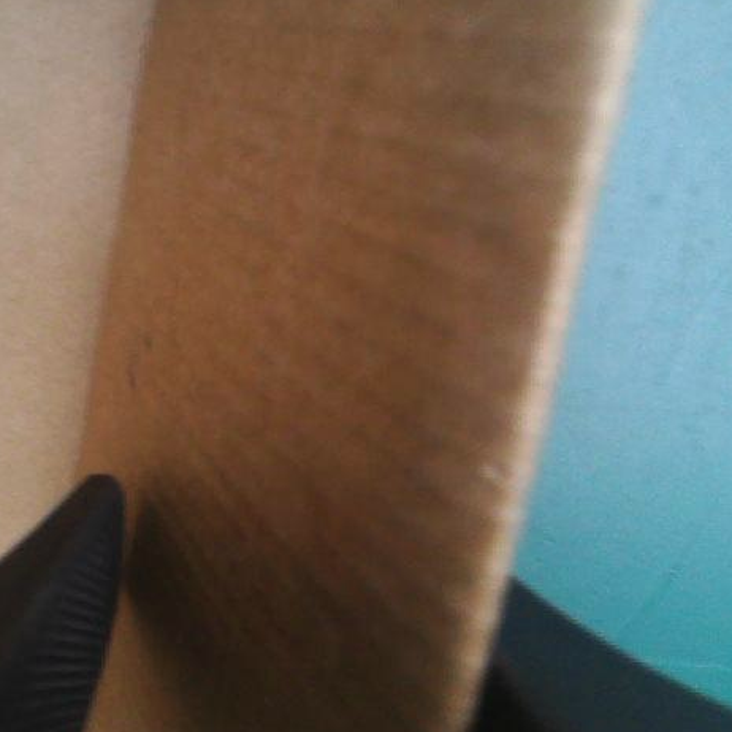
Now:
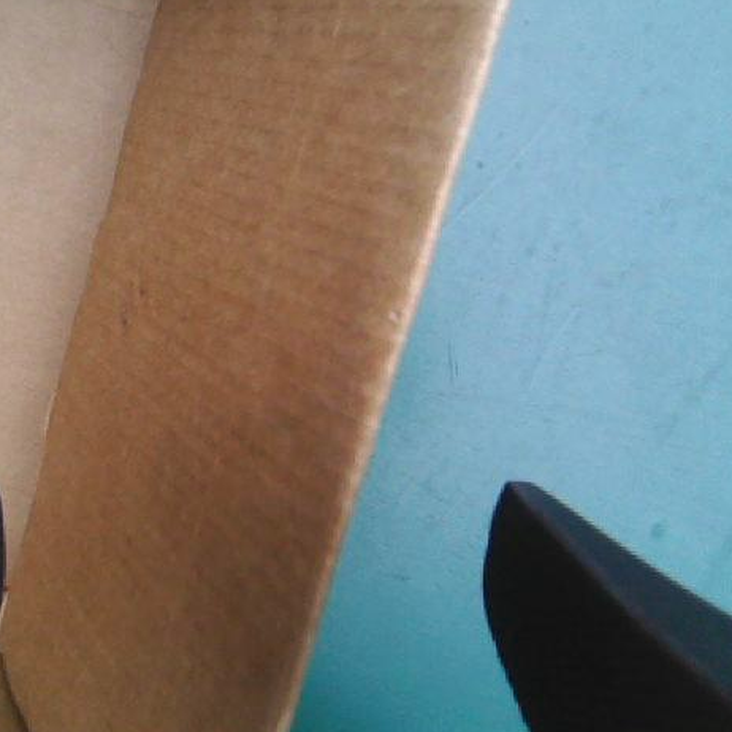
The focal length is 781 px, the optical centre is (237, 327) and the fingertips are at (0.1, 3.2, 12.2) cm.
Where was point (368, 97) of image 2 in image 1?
[414, 42]
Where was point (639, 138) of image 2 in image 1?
out of view
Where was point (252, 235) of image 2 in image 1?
[262, 282]
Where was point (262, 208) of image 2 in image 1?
[271, 239]
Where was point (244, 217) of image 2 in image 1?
[251, 252]
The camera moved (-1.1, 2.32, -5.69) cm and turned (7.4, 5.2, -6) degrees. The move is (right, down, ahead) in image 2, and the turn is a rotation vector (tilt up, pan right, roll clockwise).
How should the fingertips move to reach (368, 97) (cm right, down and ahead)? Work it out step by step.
Match in image 1: (414, 42)
Lens distortion: small
Without the rotation = (414, 42) rotated by (-7.4, -5.2, 6) degrees = (358, 171)
Parallax in y = 171 - 97 = 74 px
Pixels from centre = 171 - 327 = -156 px
Depth = (focal length · move down - pixels from centre · move ahead) / parallax = (781 · 2.32 - (-156) · (-5.69)) / 74 = (1811.92 - 887.64) / 74 = 924.28 / 74 = 12.5 cm
Right of the camera = (x - centre x) · depth / focal length = (368 - 237) · 12.5 / 781 = 2.1 cm
Down from the camera = (y - centre y) · depth / focal length = (97 - 327) · 12.5 / 781 = -3.7 cm
From the fingertips = (right, down, depth) - fingertips = (2.1, -3.7, 12.5) - (0.1, 3.2, 12.2) = (2.0, -6.9, 0.3) cm
Between the fingers? no
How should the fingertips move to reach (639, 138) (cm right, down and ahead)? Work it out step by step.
Match in image 1: out of view, so can't triangulate
Estimated depth ≈ 21.2 cm
Right of the camera = (x - centre x) · depth / focal length = (639 - 237) · 21.2 / 781 = 10.9 cm
Down from the camera = (y - centre y) · depth / focal length = (138 - 327) · 21.2 / 781 = -5.1 cm
From the fingertips = (right, down, depth) - fingertips = (10.9, -5.1, 21.2) - (0.1, 3.2, 12.2) = (10.8, -8.3, 9.0) cm
Between the fingers? no
